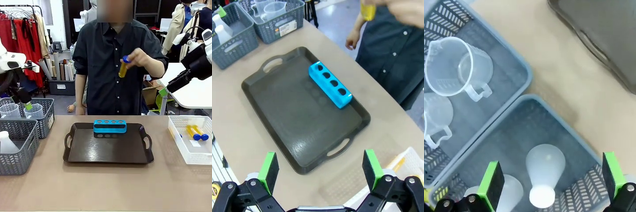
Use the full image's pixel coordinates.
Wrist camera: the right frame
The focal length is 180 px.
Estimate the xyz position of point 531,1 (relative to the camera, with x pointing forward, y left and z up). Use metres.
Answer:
(0.352, -0.002, 0.225)

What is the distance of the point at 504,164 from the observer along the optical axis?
0.40 meters

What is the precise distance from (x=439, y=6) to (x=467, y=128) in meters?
0.26

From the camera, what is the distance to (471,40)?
37.2 centimetres

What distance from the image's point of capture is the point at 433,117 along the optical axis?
31.7cm

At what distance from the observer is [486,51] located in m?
0.37

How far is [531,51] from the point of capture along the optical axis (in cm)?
36.7

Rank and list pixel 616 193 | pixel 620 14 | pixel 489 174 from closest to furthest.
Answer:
pixel 616 193 → pixel 489 174 → pixel 620 14

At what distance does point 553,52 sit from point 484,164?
292mm

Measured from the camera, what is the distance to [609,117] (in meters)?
0.36

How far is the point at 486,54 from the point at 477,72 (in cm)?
7.7

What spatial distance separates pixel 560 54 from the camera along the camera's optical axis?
14.22 inches

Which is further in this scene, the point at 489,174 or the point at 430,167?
the point at 430,167

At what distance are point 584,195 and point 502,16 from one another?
0.41m

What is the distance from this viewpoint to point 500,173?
0.14 metres

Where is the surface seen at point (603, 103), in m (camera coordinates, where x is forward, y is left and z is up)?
(0.363, -0.155, 0.005)

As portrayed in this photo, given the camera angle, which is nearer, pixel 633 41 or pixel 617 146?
pixel 633 41

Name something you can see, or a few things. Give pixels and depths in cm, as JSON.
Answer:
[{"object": "flasks", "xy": [544, 171], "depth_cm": 29.6}]
